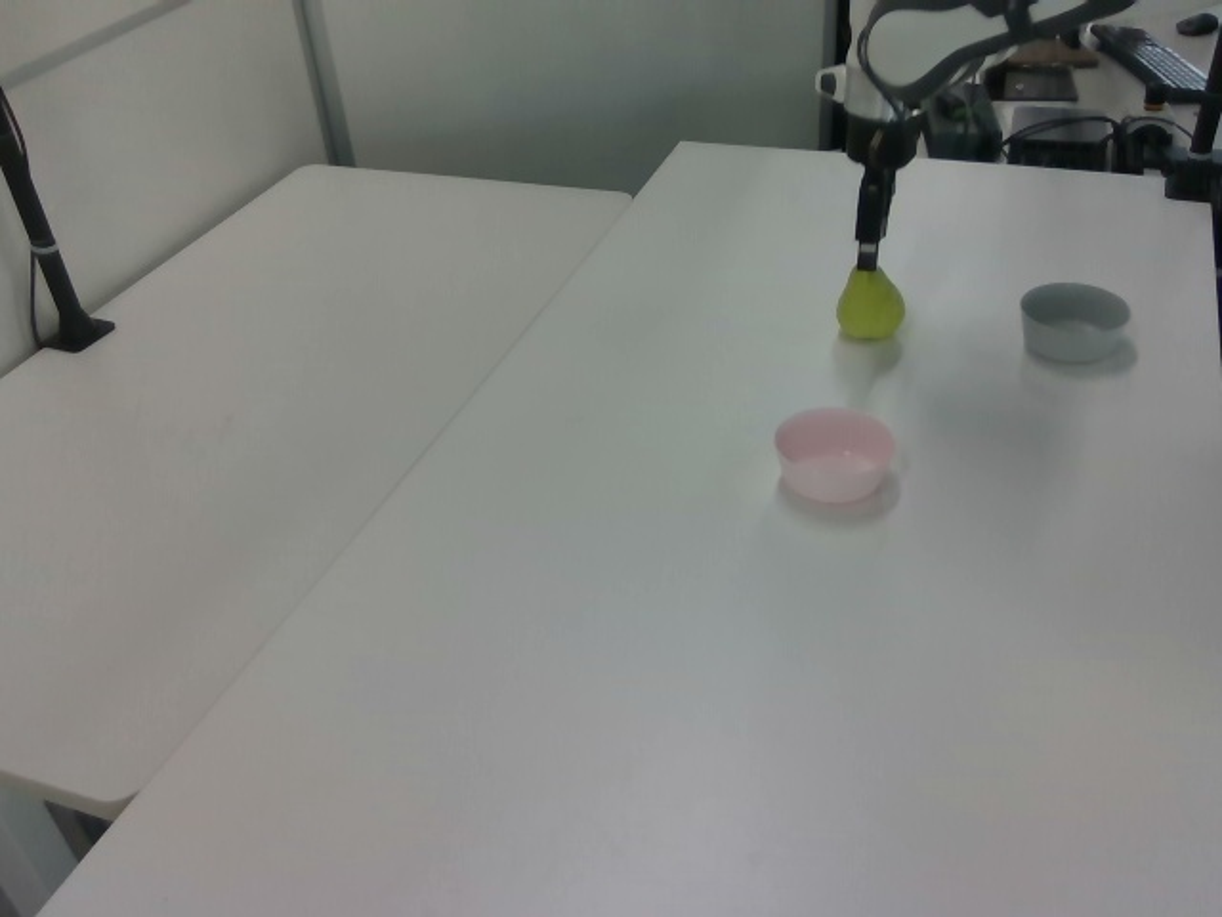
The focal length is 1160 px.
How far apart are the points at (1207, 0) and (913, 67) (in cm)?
23.7
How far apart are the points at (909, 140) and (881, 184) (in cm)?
5.3
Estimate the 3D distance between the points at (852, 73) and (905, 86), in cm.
14.5
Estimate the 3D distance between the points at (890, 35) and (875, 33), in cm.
1.8
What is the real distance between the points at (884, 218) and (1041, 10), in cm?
32.2
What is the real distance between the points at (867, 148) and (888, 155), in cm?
2.4
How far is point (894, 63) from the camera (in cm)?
106.0
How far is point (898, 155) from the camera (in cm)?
123.5
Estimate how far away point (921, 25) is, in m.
1.034
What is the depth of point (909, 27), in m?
1.039
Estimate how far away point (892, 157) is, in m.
1.235
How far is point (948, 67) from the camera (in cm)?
104.3
